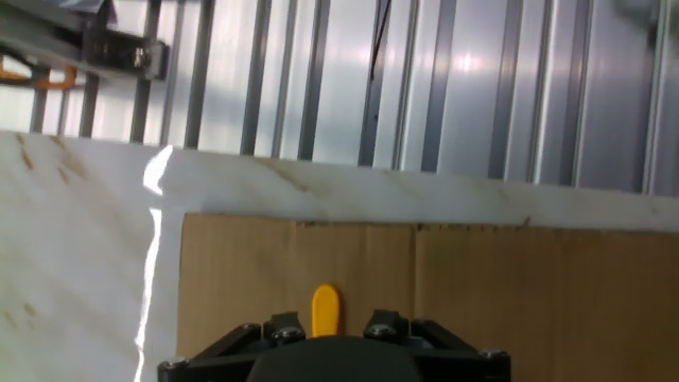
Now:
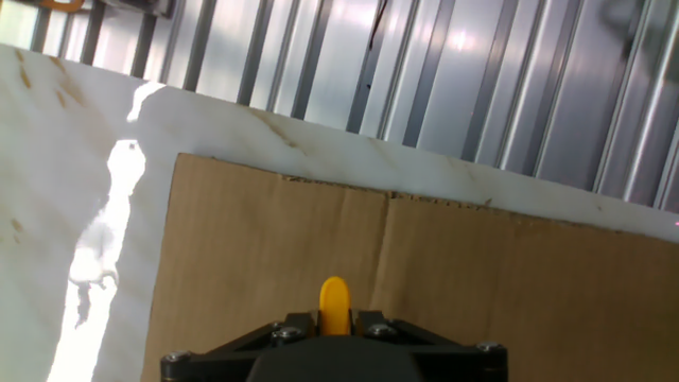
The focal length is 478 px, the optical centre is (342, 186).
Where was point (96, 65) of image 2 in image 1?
[94, 137]
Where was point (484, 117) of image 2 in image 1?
[506, 131]
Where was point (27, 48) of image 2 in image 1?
[26, 130]
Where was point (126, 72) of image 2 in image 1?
[126, 140]
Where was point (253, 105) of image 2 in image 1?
[257, 154]
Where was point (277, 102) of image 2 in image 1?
[282, 147]
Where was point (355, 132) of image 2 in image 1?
[369, 165]
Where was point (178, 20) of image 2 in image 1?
[172, 81]
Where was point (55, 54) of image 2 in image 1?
[54, 132]
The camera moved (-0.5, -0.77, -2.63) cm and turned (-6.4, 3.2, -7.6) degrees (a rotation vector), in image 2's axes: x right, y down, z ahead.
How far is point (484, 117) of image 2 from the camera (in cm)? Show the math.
Same point in image 1: (506, 131)
Lens distortion: small
Without the rotation = (506, 131) rotated by (6.4, -3.2, 7.6) degrees = (489, 98)
Shift in y = 98 - 117 = -19 px
Pixels from centre = 98 - 186 = -88 px
Depth = (focal length * move down - pixels from centre * move ahead) / shift = (478 * (-0.77) - (-88) * (-2.63)) / (-19) = (-368.06 - 231.44) / (-19) = -599.5 / (-19) = 31.6 cm
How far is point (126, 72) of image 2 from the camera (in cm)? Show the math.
Same point in image 1: (126, 140)
Lens distortion: small
Without the rotation = (126, 140) rotated by (6.4, -3.2, 7.6) degrees = (100, 52)
Shift in x = 100 - 126 = -26 px
Pixels from centre = 100 - 342 = -242 px
Depth = (focal length * move right - pixels from centre * move ahead) / shift = (478 * (-0.5) - (-242) * (-2.63)) / (-26) = (-239 - 636.46) / (-26) = -875.46 / (-26) = 33.7 cm
